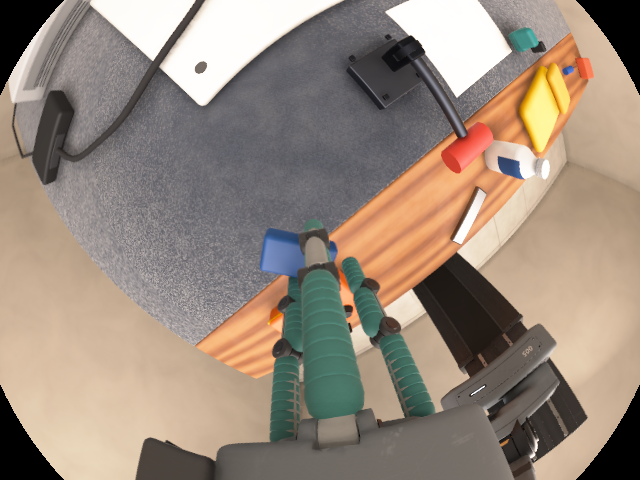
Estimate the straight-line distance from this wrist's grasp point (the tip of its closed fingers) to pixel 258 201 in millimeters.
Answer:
204

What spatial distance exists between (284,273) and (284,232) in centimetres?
3.4

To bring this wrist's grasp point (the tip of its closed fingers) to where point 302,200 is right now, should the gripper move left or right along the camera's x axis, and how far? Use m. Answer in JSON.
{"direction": "left", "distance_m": 0.030}

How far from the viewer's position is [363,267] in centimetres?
40.6

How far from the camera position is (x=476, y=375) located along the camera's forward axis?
291 millimetres

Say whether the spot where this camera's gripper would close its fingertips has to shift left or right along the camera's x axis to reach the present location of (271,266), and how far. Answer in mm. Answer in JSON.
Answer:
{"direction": "left", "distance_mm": 41}

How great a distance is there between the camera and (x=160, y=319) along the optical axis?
0.44m

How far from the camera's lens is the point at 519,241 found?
1245 millimetres

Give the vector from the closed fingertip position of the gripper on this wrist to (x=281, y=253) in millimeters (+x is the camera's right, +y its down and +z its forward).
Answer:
(-31, -10, -12)

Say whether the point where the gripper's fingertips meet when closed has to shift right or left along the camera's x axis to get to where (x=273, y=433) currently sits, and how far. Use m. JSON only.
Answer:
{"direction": "left", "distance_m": 0.024}

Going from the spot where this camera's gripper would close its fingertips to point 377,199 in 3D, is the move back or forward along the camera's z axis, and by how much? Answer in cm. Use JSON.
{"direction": "forward", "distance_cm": 17.2}

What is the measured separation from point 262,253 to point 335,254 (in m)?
0.06

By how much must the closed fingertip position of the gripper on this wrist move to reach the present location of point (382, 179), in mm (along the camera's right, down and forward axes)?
(102, -121, 157)

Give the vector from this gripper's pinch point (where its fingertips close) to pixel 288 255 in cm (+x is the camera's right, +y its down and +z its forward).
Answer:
(-2.6, -0.8, -1.1)

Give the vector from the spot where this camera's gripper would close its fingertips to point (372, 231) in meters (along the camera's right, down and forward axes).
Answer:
(0.093, -0.036, 0.198)

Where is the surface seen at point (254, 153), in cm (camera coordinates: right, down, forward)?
(-10.1, -13.3, 29.6)

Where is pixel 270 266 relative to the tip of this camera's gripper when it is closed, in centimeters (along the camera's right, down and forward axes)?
(-4.1, 0.1, -0.8)

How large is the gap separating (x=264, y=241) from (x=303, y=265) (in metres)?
0.04

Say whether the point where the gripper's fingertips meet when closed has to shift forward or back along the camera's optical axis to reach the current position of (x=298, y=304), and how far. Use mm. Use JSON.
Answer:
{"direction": "back", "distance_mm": 26}

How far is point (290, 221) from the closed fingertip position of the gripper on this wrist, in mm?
191
